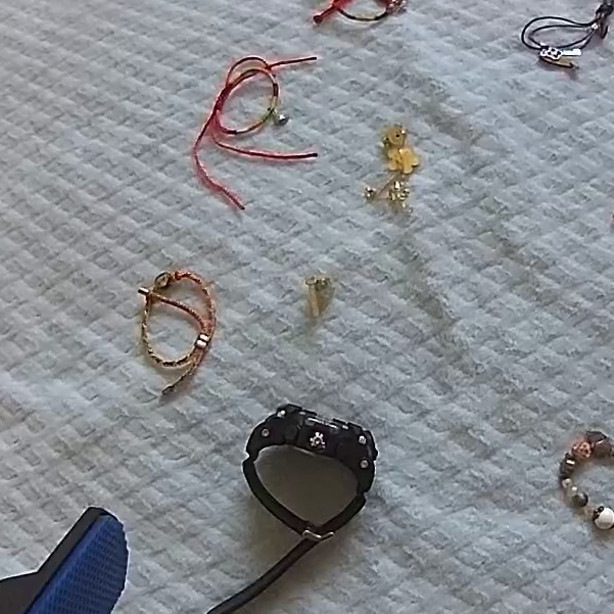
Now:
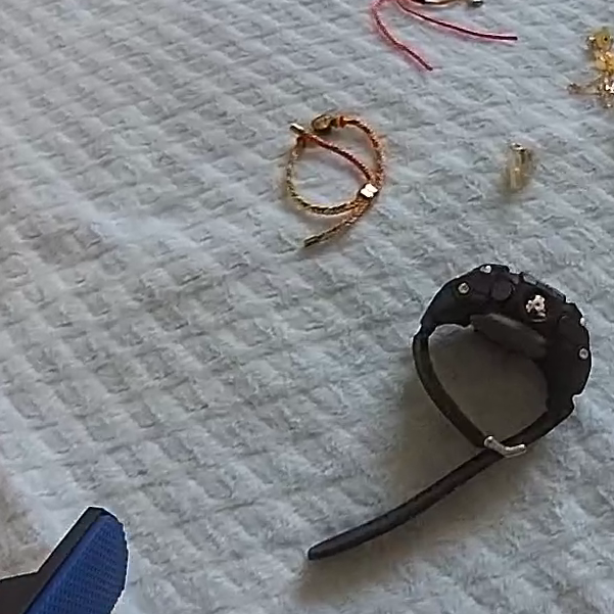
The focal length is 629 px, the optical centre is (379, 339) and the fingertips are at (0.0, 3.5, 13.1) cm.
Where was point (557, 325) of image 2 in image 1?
[336, 451]
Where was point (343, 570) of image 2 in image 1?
out of view
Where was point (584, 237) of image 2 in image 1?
[379, 344]
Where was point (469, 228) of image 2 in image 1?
[283, 356]
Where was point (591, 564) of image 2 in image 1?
[406, 603]
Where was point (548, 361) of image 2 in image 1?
[345, 465]
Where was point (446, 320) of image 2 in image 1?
[266, 445]
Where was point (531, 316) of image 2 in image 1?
[315, 448]
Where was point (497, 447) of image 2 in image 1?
[312, 536]
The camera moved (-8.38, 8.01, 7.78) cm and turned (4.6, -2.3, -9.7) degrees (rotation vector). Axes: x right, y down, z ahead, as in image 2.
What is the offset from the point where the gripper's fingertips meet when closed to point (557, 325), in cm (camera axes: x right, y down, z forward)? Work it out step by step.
In image 1: (336, 451)
Lens distortion: small
Corrected for the turn = (336, 451) rotated by (-4.6, 2.3, 9.7) degrees = (338, 496)
Shift in x = 338 - 557 = -219 px
Pixels from centre = 338 - 379 = -41 px
Depth = (focal length · move right - pixels from centre · move ahead) / shift = (629 · (-8.38) - (-41) · 7.78) / (-219) = (-5271.02 - (-318.98)) / (-219) = -4952.04 / (-219) = 22.6 cm
Right of the camera ≈ 6.6 cm
Down from the camera ≈ -0.5 cm
Offset = (right, down, depth) - fingertips = (6.6, -0.5, 22.6) - (0.0, 3.5, 13.1) = (6.6, -4.0, 9.5) cm
If I closed now, would that point be between the fingertips? no
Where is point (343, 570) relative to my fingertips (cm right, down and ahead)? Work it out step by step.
In image 1: out of view, so can't triangulate
Estimated depth ≈ 23.0 cm
Right of the camera ≈ -1.4 cm
Down from the camera ≈ 8.9 cm
Offset = (right, down, depth) - fingertips = (-1.4, 8.9, 23.0) - (0.0, 3.5, 13.1) = (-1.4, 5.4, 9.9) cm
If I closed now, would that point be between the fingertips? no
